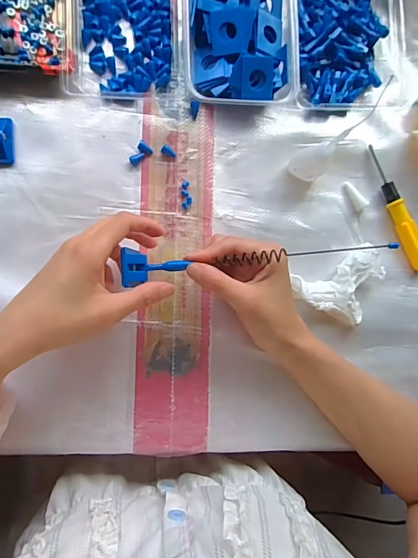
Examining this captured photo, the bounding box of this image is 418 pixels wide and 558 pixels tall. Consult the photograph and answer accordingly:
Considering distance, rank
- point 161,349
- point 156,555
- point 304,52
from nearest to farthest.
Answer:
point 156,555, point 161,349, point 304,52

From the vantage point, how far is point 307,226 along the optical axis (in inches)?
16.95

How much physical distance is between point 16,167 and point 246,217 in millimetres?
237

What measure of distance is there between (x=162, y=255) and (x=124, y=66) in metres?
0.201

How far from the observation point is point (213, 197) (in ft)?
1.362

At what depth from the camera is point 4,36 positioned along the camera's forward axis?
1.285 ft

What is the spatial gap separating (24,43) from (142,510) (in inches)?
18.46

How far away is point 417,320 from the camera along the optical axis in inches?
17.30

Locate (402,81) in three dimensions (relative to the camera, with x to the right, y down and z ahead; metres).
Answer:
(0.219, -0.223, 0.464)

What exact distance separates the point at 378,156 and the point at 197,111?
0.665ft

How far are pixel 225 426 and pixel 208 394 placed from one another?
1.54 inches

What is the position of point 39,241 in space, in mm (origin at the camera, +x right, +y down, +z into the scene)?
(-169, -37, 387)

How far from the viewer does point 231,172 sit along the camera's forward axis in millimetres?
420

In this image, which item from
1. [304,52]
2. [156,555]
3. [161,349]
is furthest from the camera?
[304,52]

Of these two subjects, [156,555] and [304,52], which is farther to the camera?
[304,52]

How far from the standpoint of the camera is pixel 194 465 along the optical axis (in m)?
0.453

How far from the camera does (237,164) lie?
42.1 cm

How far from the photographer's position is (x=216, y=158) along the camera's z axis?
0.420 metres

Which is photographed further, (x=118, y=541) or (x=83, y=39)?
(x=83, y=39)

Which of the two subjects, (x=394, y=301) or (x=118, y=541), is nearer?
(x=118, y=541)

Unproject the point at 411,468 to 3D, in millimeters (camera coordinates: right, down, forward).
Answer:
(187, 175, 361)

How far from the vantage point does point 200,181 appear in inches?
16.25

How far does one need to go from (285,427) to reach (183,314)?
15.9 cm
